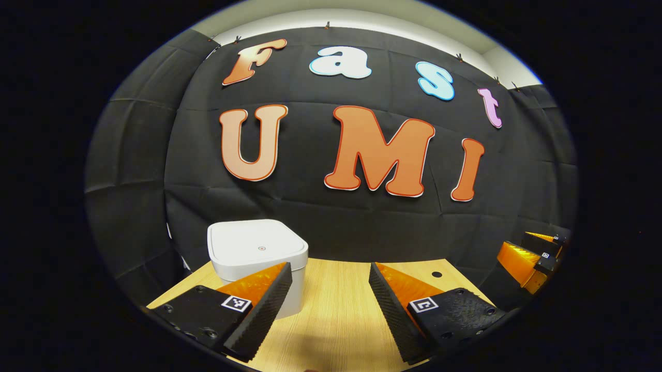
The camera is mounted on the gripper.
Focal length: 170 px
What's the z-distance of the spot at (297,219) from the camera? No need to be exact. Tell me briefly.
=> Maybe 59 centimeters.
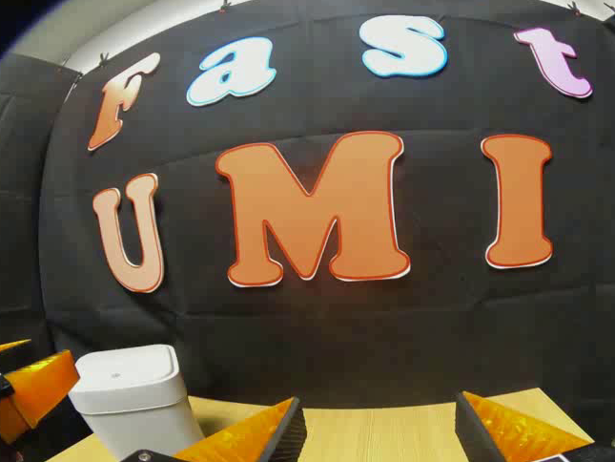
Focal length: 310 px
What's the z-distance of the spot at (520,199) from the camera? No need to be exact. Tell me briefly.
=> Maybe 63 centimeters.
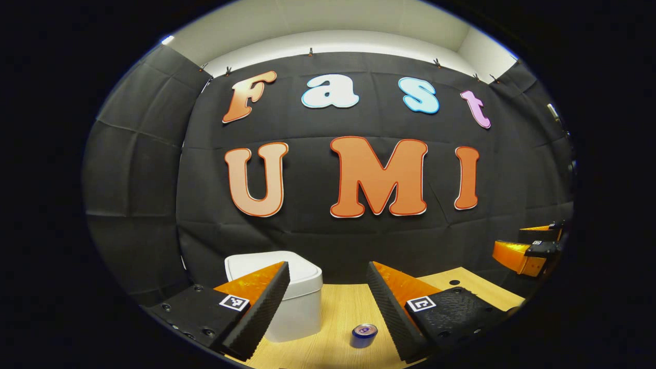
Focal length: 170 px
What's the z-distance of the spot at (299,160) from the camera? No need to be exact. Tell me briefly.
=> Maybe 61 centimeters.
